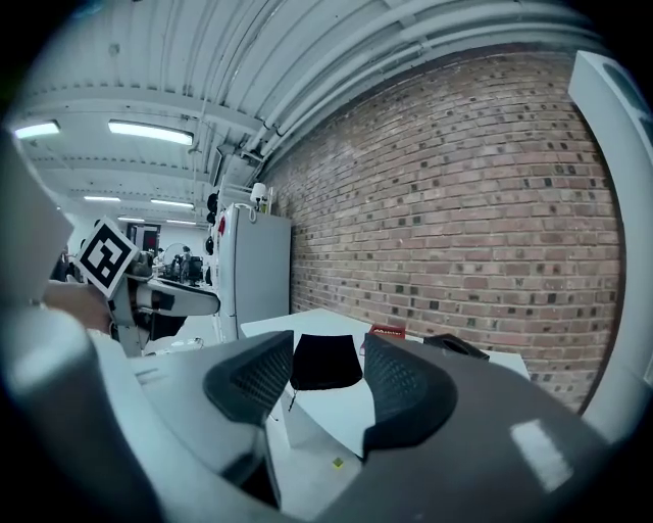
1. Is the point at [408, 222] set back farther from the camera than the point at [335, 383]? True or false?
True.
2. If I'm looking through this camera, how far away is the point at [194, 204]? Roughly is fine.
Around 316 cm.
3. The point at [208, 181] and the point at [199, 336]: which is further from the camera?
The point at [208, 181].
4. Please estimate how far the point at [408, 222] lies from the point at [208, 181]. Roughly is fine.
Around 369 cm.
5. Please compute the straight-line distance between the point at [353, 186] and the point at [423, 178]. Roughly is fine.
Around 45 cm.
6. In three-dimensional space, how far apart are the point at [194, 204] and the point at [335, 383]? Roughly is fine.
Around 488 cm.
